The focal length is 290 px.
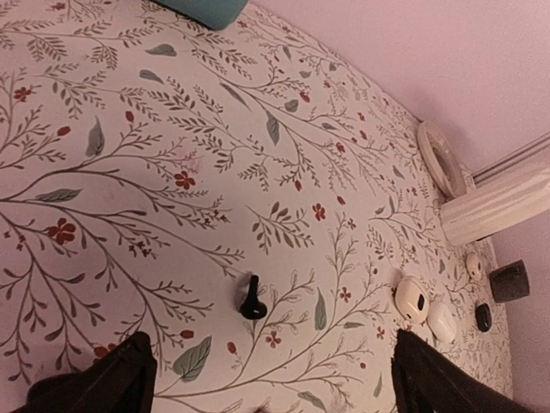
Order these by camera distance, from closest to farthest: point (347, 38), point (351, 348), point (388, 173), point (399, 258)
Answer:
point (351, 348) → point (399, 258) → point (388, 173) → point (347, 38)

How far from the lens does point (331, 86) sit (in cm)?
38.9

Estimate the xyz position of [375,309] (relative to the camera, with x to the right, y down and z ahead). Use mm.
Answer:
(101, 105, 264)

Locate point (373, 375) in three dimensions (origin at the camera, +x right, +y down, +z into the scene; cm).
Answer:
(9.4, 16.0, 22.9)

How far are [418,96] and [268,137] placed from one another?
17.46 inches

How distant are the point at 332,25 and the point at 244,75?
237 millimetres

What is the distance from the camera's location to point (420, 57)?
17.79 inches

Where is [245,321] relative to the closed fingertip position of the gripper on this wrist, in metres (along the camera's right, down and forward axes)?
(-0.018, 0.027, 0.091)

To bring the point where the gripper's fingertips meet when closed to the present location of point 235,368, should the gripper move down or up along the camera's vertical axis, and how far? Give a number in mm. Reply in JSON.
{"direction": "down", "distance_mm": 54}

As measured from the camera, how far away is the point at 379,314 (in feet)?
0.87

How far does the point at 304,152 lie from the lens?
0.953 feet

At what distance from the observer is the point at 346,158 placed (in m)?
0.33

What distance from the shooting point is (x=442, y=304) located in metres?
0.31

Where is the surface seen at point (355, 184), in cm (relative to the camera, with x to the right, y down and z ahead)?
(9.4, -2.1, 32.3)

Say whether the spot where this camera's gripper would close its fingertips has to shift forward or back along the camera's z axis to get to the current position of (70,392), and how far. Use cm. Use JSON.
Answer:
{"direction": "back", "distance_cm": 4.2}

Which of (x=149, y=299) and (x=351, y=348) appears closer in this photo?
(x=149, y=299)

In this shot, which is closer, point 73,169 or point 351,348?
point 73,169

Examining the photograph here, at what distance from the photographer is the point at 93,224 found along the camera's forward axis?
15.0 cm

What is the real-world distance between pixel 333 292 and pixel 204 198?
133 millimetres

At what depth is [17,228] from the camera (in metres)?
0.12

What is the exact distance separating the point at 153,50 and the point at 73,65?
0.253ft

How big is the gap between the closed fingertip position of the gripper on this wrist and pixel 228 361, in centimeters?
9.1

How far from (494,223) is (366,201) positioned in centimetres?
25.4

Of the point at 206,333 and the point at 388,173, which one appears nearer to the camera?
the point at 206,333

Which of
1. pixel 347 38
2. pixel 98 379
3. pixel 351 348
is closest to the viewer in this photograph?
pixel 98 379

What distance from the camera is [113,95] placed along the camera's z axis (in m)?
0.19

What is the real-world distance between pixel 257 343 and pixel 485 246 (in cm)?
69.7
